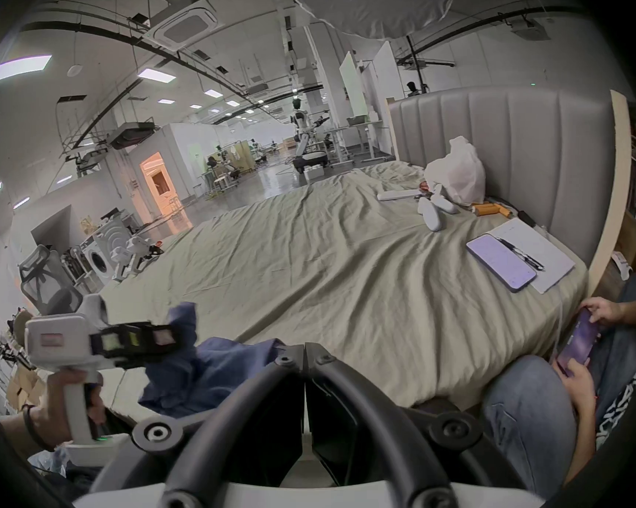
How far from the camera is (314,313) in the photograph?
36.5 cm

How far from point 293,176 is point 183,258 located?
3.905m

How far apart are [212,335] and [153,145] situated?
322.08 inches

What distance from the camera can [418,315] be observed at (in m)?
0.298

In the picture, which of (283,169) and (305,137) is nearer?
(305,137)

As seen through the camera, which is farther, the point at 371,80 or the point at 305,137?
the point at 305,137

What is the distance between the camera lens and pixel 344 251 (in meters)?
0.493

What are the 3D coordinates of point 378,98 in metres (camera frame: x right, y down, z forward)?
(1.060, -2.636, 2.848)

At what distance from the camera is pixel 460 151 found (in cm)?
46.2

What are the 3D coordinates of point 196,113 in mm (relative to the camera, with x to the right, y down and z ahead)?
(-4281, -5069, 5547)

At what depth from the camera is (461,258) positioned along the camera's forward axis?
1.209ft

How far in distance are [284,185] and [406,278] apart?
380.5 cm

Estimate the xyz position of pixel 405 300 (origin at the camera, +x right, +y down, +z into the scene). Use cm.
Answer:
(14.8, 7.9, 33.0)

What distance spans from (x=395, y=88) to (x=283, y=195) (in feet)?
7.988

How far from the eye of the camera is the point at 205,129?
616.6cm

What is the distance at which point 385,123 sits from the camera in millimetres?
3035

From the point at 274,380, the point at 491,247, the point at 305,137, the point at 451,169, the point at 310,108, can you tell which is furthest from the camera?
the point at 310,108

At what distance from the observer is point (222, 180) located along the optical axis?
5.269 m

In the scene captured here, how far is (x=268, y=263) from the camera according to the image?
543 millimetres

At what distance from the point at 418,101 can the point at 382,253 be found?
2.463ft

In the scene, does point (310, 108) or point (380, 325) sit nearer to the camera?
point (380, 325)

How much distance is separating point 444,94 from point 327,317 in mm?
832

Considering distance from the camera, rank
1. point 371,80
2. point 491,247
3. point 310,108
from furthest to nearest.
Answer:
1. point 310,108
2. point 371,80
3. point 491,247
